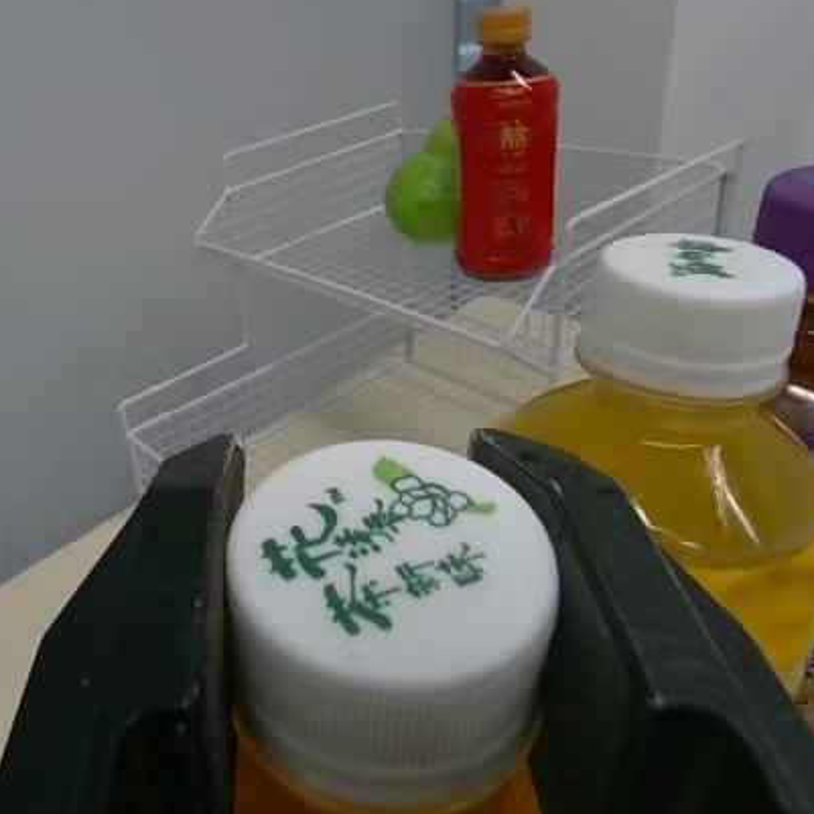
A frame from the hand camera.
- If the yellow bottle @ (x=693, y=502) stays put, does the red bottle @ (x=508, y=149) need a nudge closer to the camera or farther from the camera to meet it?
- Closer.
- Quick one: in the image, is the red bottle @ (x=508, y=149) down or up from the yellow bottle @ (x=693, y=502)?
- Up.
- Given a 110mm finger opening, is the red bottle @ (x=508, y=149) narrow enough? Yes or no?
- Yes.
